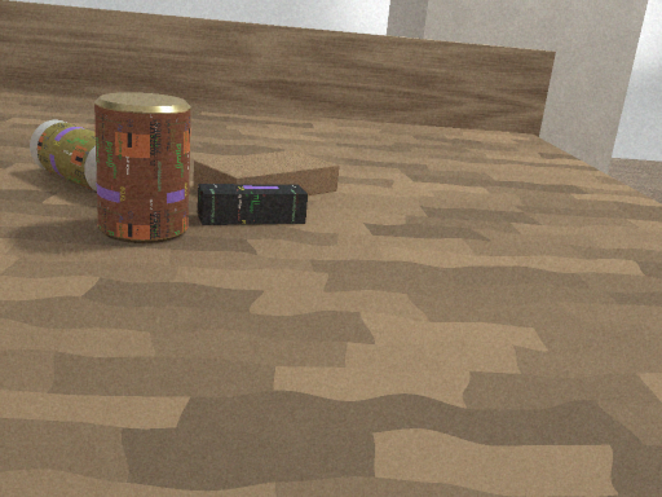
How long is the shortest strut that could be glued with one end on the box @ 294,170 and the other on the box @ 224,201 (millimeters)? 21
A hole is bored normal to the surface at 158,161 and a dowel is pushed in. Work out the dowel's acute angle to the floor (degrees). 0
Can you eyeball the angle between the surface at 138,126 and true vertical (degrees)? 0
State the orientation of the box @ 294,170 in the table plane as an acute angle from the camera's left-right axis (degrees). 43
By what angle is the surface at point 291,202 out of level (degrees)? 90
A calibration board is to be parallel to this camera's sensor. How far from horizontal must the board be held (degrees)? 70
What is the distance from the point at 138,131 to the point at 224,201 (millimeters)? 112
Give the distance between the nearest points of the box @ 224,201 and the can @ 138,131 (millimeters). 14
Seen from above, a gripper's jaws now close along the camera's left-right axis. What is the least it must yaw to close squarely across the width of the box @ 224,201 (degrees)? 70
